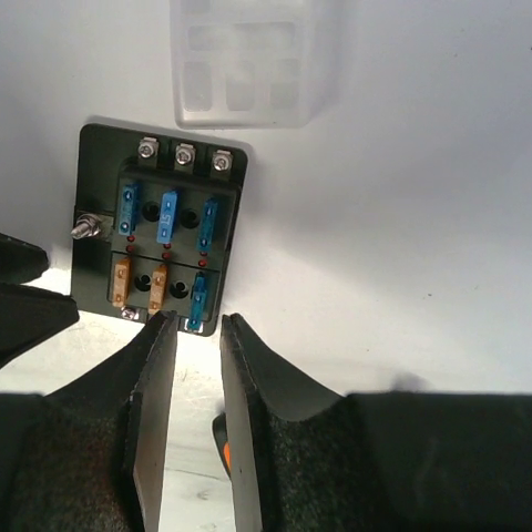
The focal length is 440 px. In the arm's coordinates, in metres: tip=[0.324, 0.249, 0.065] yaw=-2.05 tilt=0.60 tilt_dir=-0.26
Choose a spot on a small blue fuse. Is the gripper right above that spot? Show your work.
Small blue fuse: pixel (130, 193)
Going straight down, the gripper lands at: (207, 284)
Gap right in the image ≈ -0.030 m
Gap up in the image ≈ 0.040 m
Image right, in the arm's axes = (cos(yaw), sin(yaw)) = (cos(-2.05), sin(-2.05)) = (-0.461, -0.887)
Image up, in the arm's axes = (-sin(yaw), cos(yaw)) = (0.887, -0.461)
Move = gap right * image right + gap up * image up = -0.030 * (-0.461, -0.887) + 0.040 * (0.887, -0.461) = (0.049, 0.008) m
Target = tip + move = (0.324, 0.249) + (0.049, 0.008) = (0.373, 0.257) m
Length of the move = sqrt(0.049^2 + 0.008^2) = 0.050 m
Lined up (within 0.02 m)? 0.050 >= 0.02, so no
